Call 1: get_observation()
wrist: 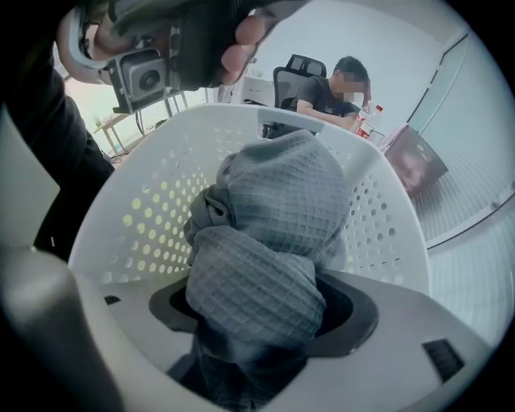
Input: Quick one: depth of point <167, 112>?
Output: 1.59 m
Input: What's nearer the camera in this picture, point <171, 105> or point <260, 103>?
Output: point <171, 105>
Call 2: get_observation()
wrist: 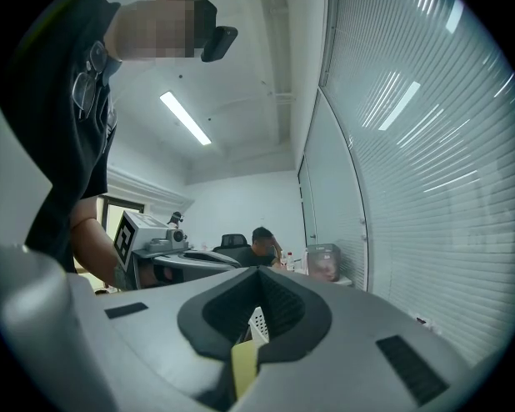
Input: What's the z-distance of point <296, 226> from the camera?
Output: 2.61 m
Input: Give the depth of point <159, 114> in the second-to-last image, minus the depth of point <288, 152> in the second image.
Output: -1.50 m
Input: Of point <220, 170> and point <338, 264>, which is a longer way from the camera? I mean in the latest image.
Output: point <220, 170>
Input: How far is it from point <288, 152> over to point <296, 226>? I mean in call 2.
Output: 1.82 m
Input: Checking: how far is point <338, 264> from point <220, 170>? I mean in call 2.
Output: 3.26 m
